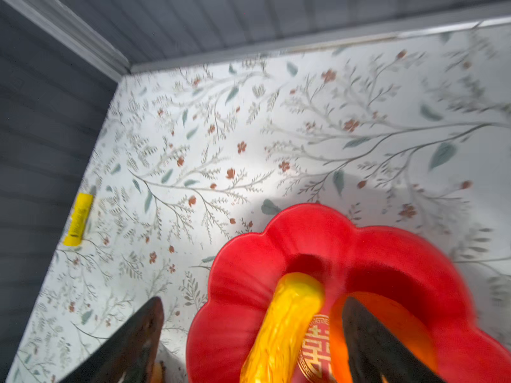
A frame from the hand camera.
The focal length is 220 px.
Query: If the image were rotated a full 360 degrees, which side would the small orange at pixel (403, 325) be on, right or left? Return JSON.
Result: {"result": "right"}
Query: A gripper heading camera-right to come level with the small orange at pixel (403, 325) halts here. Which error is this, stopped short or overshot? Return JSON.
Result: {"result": "stopped short"}
